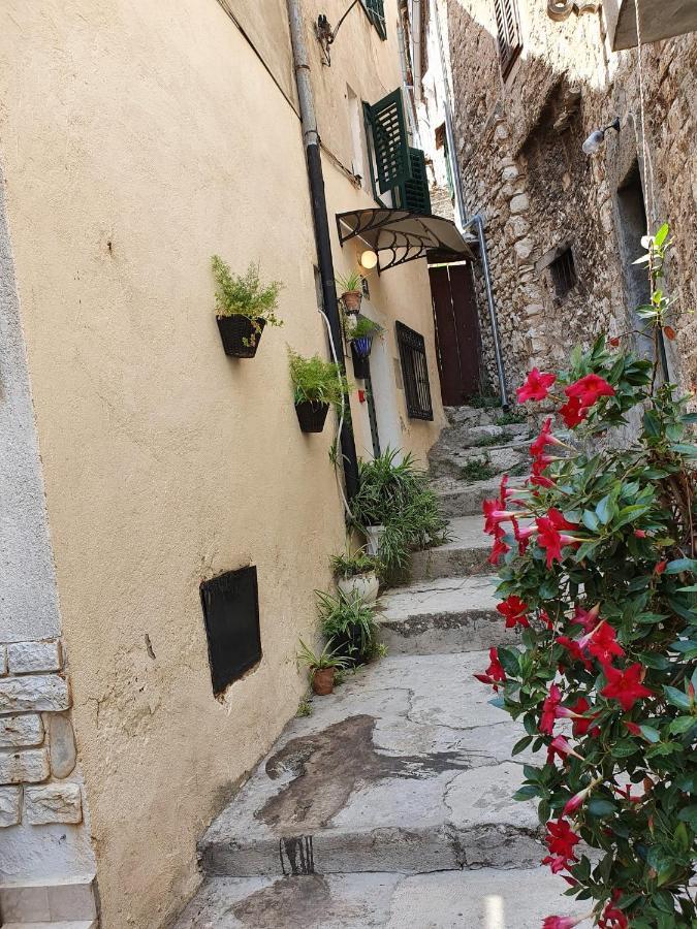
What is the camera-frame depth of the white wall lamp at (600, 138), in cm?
519.5
